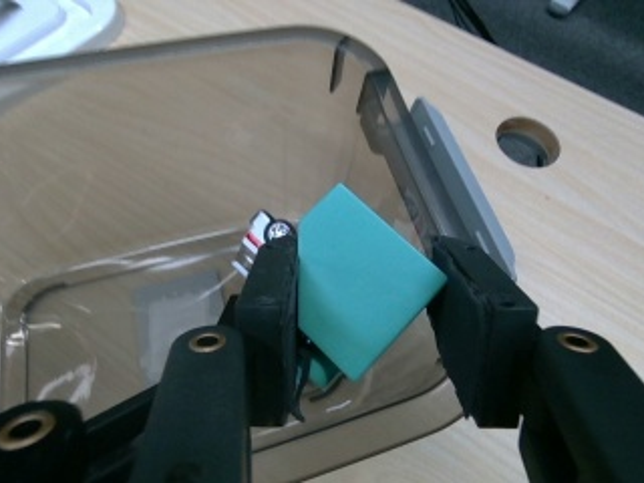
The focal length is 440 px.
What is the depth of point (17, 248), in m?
0.261
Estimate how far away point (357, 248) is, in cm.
9.4
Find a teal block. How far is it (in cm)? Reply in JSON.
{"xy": [361, 274], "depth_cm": 9.2}
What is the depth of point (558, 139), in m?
0.337
